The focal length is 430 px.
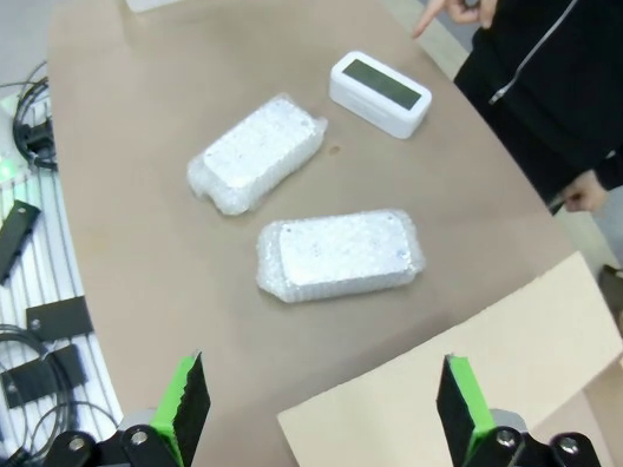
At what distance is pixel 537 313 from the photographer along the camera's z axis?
35.8 centimetres

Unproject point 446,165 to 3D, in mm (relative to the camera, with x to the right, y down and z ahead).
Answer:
(183, -92, 559)

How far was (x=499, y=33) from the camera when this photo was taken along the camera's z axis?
61.4 centimetres

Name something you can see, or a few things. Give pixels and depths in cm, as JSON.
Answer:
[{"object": "bare white clock", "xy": [381, 93], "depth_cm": 54.5}, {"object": "open cardboard box", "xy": [536, 352], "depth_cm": 34.5}]

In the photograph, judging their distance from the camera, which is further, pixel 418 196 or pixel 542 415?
pixel 418 196

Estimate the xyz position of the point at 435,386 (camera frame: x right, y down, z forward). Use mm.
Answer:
(102, 124, 326)

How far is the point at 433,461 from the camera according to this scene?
11.96 inches

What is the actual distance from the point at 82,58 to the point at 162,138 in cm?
26.1

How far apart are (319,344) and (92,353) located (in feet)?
1.153

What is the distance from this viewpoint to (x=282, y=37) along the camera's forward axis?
2.125ft

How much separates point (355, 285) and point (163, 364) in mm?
223

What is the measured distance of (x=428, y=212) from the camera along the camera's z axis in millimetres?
526

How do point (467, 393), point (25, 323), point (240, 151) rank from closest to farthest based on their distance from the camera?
point (467, 393)
point (240, 151)
point (25, 323)

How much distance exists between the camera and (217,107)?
57.6 centimetres

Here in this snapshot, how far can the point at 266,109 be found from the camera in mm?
513

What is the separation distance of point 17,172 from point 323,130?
0.589 m

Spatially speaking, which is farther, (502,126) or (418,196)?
(502,126)

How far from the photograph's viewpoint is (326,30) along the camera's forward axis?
0.662 metres
